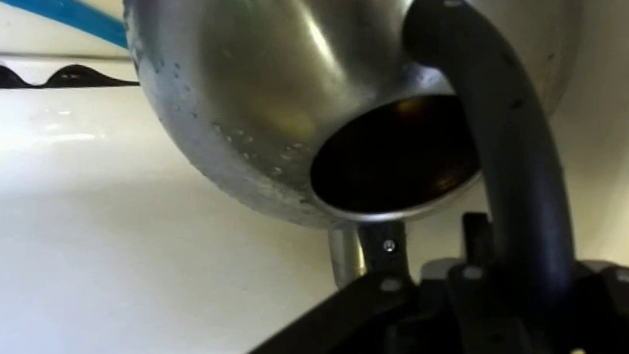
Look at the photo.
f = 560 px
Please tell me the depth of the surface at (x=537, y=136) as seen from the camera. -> approximately 11.2 cm
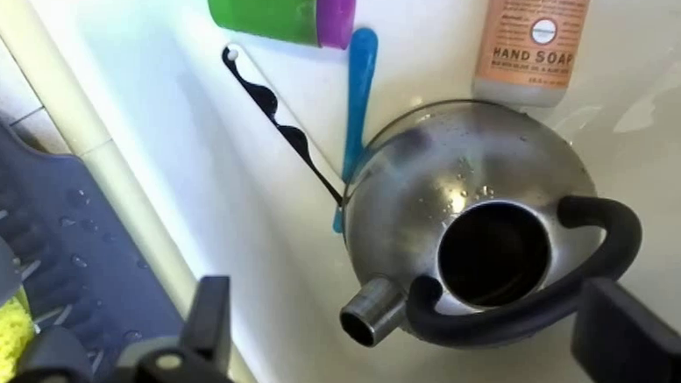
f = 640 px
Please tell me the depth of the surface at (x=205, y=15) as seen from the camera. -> approximately 50.3 cm
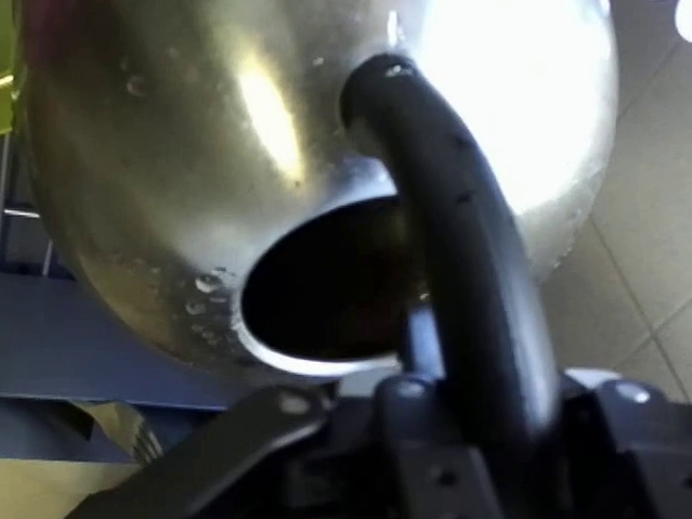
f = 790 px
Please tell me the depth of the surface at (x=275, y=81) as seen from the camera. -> approximately 15.3 cm
